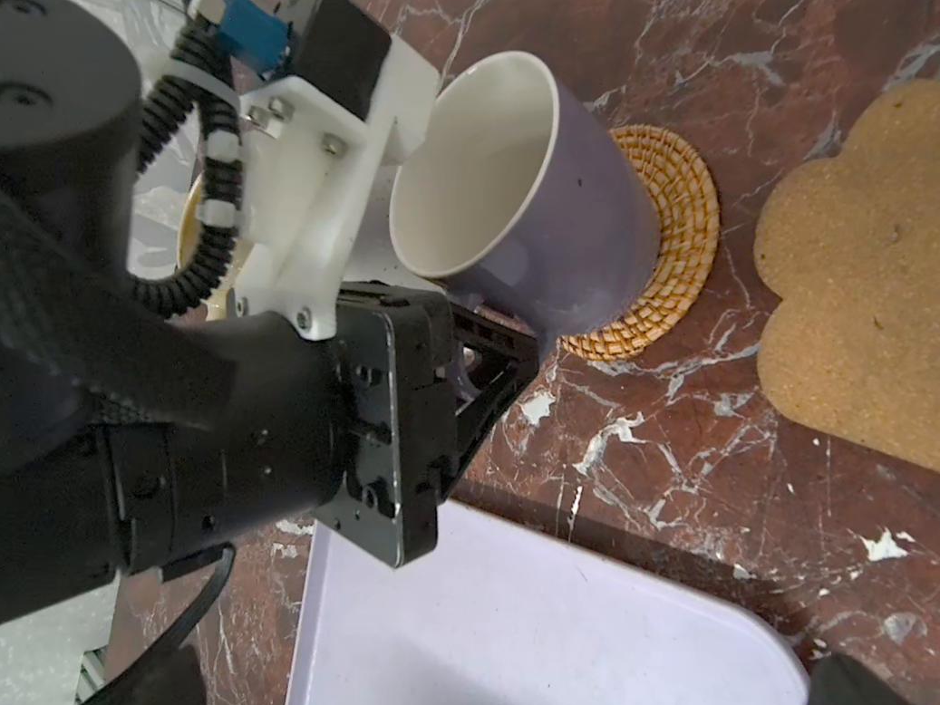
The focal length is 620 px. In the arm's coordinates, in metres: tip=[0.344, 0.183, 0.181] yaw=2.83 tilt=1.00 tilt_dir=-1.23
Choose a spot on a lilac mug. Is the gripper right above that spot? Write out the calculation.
Lilac mug: pixel (552, 204)
Spot straight below the gripper: (824, 577)
Offset right in the picture ≈ -0.041 m
Offset up in the picture ≈ 0.114 m
Picture right, in the arm's axes = (cos(yaw), sin(yaw)) = (cos(2.83), sin(2.83)) = (-0.952, 0.307)
Picture up, in the arm's axes = (-sin(yaw), cos(yaw)) = (-0.307, -0.952)
Move = offset right × picture right + offset up × picture up = -0.041 × (-0.952, 0.307) + 0.114 × (-0.307, -0.952) = (0.004, -0.121) m
Goal = tip + move = (0.344, 0.183) + (0.004, -0.121) = (0.348, 0.062) m
Length of the move = √(0.004² + (-0.121)²) = 0.121 m
Lined up (within 0.02 m)? 0.121 ≥ 0.02, so no
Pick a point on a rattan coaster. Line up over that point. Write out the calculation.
Rattan coaster: pixel (680, 235)
Spot straight below the gripper: (824, 577)
Offset right in the picture ≈ -0.039 m
Offset up in the picture ≈ 0.131 m
Picture right, in the arm's axes = (cos(yaw), sin(yaw)) = (cos(2.83), sin(2.83)) = (-0.952, 0.307)
Picture up, in the arm's axes = (-sin(yaw), cos(yaw)) = (-0.307, -0.952)
Move = offset right × picture right + offset up × picture up = -0.039 × (-0.952, 0.307) + 0.131 × (-0.307, -0.952) = (-0.003, -0.137) m
Goal = tip + move = (0.344, 0.183) + (-0.003, -0.137) = (0.341, 0.046) m
Length of the move = √((-0.003)² + (-0.137)²) = 0.137 m
Lined up before the move (within 0.02 m)? 0.137 ≥ 0.02, so no
